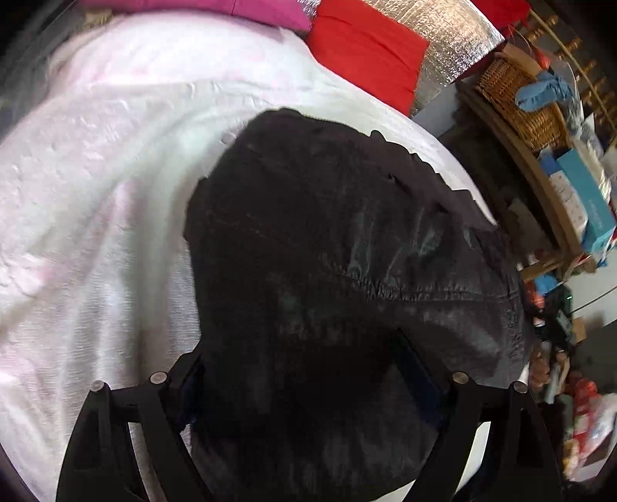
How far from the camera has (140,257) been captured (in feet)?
0.346

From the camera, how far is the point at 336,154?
0.146m

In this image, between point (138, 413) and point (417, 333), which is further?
point (417, 333)

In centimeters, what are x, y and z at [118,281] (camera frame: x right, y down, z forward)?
(-9.9, 0.8, 9.4)

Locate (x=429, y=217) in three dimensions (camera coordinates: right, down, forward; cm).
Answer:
(9.4, -3.7, 16.4)

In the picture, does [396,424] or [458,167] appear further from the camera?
[458,167]

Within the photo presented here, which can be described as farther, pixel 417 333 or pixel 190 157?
pixel 190 157

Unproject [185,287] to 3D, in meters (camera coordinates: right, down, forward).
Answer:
(-0.069, 0.013, 0.121)

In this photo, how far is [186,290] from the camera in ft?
0.396

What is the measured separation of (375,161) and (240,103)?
6.88 inches

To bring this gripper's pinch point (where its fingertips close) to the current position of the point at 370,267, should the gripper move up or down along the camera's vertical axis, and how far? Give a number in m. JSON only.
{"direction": "up", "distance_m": 0.034}

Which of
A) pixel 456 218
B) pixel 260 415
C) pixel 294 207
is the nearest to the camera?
pixel 260 415

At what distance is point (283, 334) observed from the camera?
3.84 inches

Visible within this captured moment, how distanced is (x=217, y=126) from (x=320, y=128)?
10.0cm

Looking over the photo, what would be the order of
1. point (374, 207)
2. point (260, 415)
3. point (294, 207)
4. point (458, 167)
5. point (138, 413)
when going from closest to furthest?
point (138, 413), point (260, 415), point (294, 207), point (374, 207), point (458, 167)

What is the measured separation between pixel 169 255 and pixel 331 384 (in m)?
0.112

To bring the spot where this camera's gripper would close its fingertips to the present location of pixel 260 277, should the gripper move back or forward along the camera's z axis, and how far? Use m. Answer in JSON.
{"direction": "back", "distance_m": 0.029}

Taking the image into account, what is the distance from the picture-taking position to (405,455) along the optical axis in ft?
0.279

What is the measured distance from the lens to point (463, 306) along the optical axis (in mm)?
141

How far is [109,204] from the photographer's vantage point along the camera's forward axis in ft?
0.349

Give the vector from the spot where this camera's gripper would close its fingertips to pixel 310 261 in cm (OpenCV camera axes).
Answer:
(0.2, -3.7, -1.5)

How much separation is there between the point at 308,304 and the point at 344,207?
0.203ft

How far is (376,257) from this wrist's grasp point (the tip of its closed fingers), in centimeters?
5.6

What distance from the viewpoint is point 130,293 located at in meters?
0.096

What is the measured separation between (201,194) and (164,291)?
0.057 m

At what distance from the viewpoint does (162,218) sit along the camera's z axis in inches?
4.99
